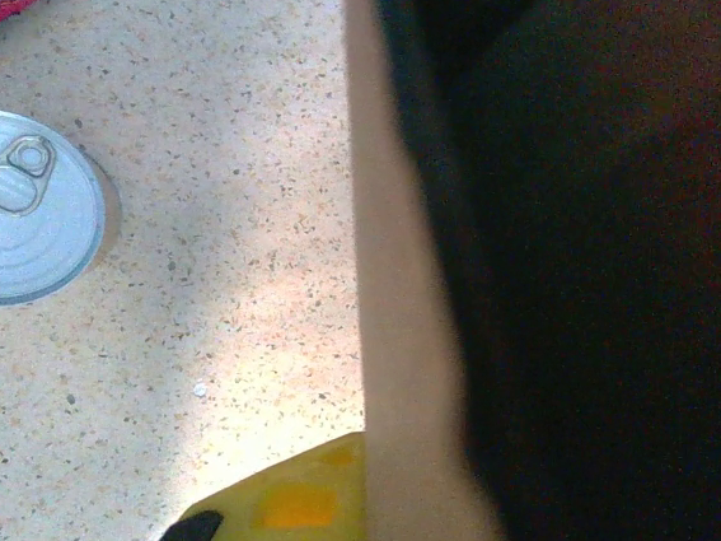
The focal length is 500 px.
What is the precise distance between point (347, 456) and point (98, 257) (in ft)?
0.75

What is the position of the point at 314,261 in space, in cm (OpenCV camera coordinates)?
(-2.7, -0.5, 30.0)

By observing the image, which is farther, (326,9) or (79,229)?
(326,9)

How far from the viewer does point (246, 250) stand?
0.938ft

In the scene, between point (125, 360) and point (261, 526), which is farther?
point (125, 360)

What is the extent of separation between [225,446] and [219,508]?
0.24 m

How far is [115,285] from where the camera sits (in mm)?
264

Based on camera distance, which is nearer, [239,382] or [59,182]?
[59,182]

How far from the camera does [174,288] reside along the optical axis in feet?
0.90

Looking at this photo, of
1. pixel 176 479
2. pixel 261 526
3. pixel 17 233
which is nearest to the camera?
pixel 261 526

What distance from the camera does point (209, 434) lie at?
28.6cm

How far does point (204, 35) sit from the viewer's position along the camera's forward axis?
10.61 inches

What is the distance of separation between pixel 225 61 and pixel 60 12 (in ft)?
0.26

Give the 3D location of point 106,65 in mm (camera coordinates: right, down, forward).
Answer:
(-129, -104, 255)

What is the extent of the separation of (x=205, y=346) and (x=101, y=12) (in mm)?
181

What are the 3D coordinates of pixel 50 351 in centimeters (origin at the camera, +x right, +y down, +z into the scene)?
(-15.9, 4.2, 25.6)

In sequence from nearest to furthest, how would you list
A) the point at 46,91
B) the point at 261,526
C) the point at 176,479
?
1. the point at 261,526
2. the point at 46,91
3. the point at 176,479

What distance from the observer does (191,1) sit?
0.27 m

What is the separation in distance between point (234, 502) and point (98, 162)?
0.24 meters

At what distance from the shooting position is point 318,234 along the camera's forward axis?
300mm

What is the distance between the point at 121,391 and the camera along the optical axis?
0.27 meters

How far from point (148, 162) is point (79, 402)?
0.431ft

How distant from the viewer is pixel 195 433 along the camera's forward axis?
28.4cm
